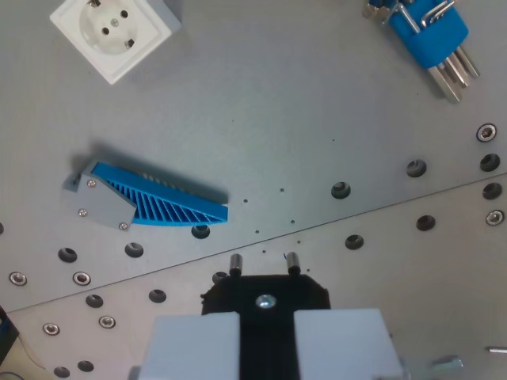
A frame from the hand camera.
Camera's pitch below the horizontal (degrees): 64°
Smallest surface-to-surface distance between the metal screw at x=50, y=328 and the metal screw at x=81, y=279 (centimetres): 6.4cm
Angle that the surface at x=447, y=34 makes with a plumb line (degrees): 71°
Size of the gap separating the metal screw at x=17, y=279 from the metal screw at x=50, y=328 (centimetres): 5.4cm
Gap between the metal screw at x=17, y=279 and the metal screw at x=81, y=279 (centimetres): 4.7cm
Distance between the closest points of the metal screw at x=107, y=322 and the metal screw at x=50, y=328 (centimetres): 4.4cm
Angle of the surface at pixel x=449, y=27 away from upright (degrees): 70°
